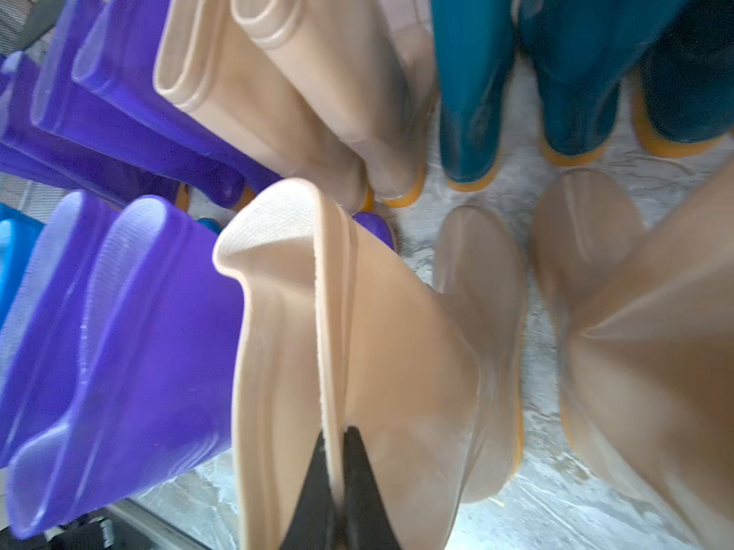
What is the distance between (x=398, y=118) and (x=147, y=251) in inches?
9.70

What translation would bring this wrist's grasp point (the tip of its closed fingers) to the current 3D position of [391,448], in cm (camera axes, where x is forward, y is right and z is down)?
(2.0, 1.6, 1.0)

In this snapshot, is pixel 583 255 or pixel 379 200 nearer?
pixel 583 255

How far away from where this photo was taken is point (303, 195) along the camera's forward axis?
93 mm

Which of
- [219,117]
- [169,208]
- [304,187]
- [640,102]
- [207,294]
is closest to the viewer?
[304,187]

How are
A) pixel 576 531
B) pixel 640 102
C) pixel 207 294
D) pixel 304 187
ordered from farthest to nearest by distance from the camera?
pixel 640 102, pixel 576 531, pixel 207 294, pixel 304 187

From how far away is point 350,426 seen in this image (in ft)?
0.300

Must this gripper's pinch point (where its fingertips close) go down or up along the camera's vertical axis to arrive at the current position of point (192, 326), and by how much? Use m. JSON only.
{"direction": "up", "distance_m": 0.020}

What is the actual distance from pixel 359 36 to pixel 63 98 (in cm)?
29.9

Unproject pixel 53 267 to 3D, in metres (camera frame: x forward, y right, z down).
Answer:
(0.179, -0.201, -0.004)

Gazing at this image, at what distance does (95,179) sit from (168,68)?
359 millimetres

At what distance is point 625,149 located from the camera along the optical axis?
326mm

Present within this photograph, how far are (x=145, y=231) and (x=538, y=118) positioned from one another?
1.316 feet

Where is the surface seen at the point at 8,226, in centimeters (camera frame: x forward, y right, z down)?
(21.4, -27.9, -3.5)

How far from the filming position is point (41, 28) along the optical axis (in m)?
0.432

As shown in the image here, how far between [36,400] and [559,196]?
435 mm

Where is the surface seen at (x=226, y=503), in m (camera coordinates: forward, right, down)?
(0.394, -0.186, 0.281)

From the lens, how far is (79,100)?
0.284 m

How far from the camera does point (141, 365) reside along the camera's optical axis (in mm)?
158

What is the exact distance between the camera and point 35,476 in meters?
0.136

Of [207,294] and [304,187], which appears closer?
[304,187]

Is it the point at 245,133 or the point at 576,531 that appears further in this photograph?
the point at 576,531

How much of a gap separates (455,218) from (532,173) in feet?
0.323

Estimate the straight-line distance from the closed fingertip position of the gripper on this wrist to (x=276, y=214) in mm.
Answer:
74

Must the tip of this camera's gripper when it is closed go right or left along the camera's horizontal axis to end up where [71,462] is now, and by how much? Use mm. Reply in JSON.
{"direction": "left", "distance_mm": 134}

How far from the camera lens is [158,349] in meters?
0.165

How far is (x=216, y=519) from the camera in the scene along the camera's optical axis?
1.291 ft
